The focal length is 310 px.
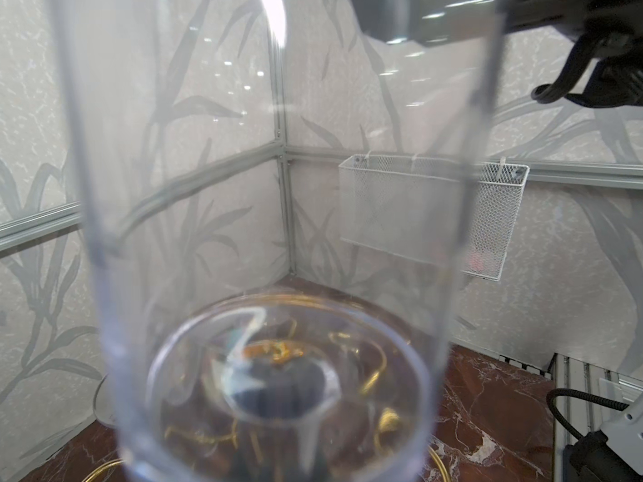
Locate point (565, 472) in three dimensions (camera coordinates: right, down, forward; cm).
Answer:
(36.3, 33.0, 51.5)

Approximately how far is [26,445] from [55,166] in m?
0.49

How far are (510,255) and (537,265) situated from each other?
48 millimetres

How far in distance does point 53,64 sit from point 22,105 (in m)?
0.08

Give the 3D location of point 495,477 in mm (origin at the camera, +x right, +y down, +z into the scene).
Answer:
(266, 345, 511)

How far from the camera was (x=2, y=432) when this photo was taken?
44.9cm

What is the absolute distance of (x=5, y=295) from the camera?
1.405 feet

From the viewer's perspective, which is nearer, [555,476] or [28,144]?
[28,144]

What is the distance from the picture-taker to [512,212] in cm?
62.7

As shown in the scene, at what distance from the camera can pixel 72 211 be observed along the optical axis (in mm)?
479

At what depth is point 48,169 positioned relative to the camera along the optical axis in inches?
17.94

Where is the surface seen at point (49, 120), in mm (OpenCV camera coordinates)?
(-448, -187, 448)

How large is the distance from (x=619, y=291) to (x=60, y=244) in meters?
1.02

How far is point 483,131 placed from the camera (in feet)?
2.03

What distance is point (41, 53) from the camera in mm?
426

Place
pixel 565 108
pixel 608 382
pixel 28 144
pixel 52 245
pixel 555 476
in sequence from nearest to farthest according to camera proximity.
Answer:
pixel 28 144 < pixel 52 245 < pixel 555 476 < pixel 565 108 < pixel 608 382

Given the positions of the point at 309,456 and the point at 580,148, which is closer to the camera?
the point at 309,456

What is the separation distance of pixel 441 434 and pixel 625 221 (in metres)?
0.46

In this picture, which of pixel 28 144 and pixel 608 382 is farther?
pixel 608 382

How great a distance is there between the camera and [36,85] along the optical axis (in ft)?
1.40

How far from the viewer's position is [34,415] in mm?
489

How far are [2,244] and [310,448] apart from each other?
52.4cm

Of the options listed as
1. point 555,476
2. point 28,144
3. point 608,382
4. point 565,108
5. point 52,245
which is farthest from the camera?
point 608,382
